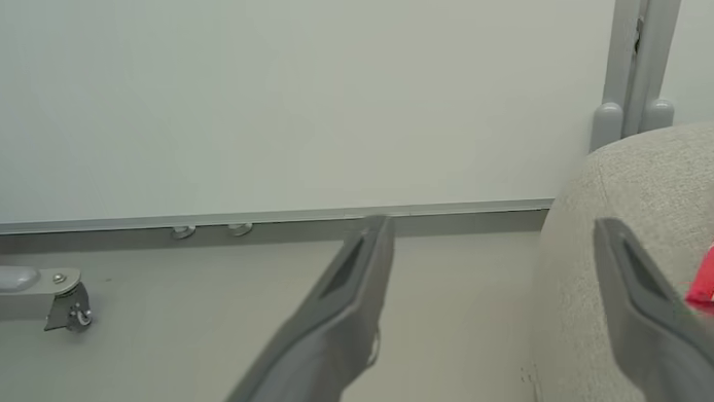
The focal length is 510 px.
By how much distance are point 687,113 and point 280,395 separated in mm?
732

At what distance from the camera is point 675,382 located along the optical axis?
0.063 m

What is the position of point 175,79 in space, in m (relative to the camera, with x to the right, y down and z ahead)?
(-0.224, -0.155, 0.703)

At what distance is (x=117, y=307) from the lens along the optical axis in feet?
2.716

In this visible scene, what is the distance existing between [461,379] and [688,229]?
39.8 centimetres

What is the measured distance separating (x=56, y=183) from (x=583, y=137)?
0.764 m

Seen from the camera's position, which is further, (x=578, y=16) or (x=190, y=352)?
(x=190, y=352)

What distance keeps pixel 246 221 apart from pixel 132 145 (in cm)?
18.6

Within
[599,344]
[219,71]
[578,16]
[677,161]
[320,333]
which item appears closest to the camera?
[320,333]

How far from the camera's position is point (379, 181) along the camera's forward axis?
0.756 m

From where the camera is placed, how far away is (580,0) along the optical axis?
21.97 inches

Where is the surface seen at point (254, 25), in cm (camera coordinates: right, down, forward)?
(-11.9, -21.1, 64.1)

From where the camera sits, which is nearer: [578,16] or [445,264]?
[578,16]

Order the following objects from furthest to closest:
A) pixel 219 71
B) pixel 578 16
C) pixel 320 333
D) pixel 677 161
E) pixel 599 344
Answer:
pixel 219 71
pixel 578 16
pixel 677 161
pixel 599 344
pixel 320 333

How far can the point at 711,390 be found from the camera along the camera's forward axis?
59 mm

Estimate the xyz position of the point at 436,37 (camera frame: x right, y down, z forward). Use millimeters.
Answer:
(97, -202, 615)

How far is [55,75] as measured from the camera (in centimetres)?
72.4

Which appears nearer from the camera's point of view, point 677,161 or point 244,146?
point 677,161

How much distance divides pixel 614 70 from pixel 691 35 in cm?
10.4

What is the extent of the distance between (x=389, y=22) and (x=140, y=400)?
55.2cm

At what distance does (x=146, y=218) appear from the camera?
0.858 meters

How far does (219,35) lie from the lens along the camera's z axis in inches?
25.86

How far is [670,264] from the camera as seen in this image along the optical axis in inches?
10.50
